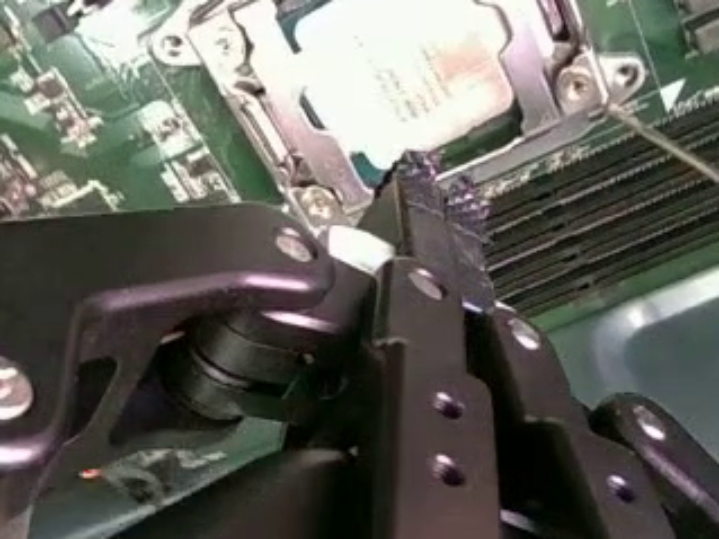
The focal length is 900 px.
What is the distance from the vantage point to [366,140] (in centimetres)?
21.8

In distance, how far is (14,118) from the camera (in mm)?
222

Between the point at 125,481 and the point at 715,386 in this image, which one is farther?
the point at 125,481

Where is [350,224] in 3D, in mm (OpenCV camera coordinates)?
(-2, -12, 231)

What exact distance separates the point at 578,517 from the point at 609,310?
17.2 cm

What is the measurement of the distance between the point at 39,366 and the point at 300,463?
0.026m

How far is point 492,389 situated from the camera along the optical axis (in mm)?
112

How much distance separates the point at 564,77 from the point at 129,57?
10.4cm

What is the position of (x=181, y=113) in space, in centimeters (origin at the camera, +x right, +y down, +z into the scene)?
(-4.4, -3.9, 22.2)

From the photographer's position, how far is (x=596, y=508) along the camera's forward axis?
87mm

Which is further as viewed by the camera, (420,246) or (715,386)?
(715,386)

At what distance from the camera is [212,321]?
10.4 centimetres

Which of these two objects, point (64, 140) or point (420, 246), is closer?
point (420, 246)

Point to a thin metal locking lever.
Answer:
[717, 179]

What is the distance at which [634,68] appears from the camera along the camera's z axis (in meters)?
0.217

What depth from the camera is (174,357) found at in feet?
0.350

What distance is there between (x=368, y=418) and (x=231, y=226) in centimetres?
3.1

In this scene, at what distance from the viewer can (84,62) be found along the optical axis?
21.5 centimetres
